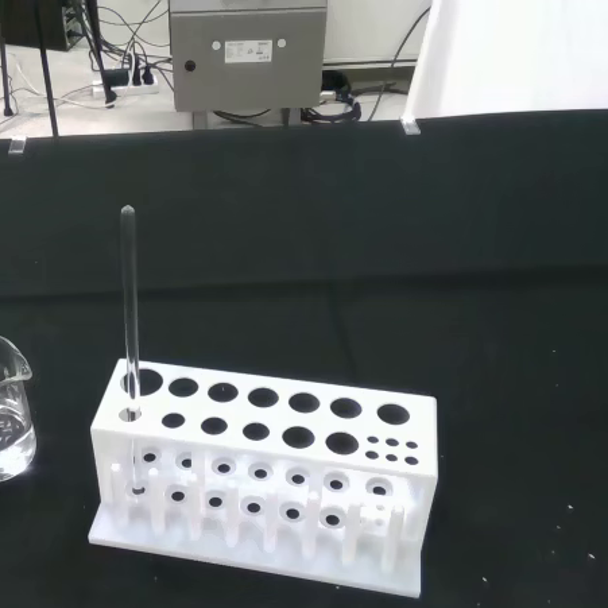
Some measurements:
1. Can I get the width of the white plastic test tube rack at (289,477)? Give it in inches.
around 5 in
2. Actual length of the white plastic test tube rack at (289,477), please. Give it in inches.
around 9 in
